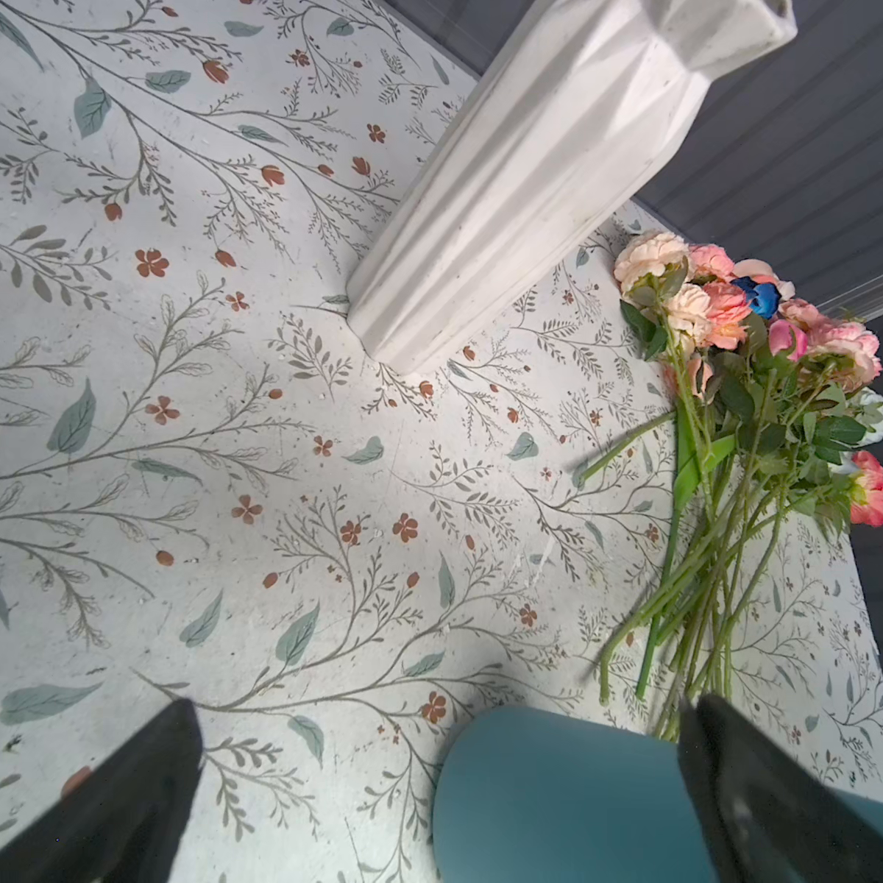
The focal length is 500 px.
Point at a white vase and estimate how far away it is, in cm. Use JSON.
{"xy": [577, 115], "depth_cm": 18.2}
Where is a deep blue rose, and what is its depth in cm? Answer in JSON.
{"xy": [764, 296], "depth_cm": 55.6}
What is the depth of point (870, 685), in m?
0.567
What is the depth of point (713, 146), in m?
0.583
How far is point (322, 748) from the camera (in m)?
0.244
